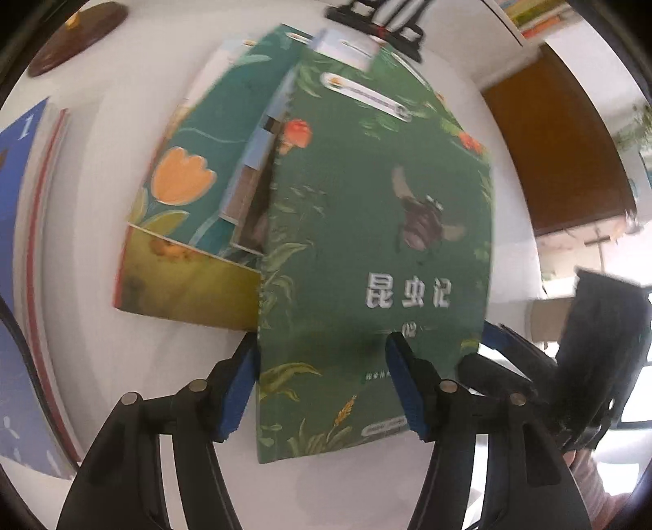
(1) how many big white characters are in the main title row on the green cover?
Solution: there are three big white characters.
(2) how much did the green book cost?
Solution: can't tell from the photo
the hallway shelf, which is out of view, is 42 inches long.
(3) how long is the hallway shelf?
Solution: 42 inches
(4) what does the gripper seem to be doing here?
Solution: it looks like it's picking up or arranging books on a white table.
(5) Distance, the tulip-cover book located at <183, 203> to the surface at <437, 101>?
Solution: It comes to 0.247 m.
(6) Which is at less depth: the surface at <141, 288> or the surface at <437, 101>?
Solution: The surface at <141, 288> is closer to the camera.
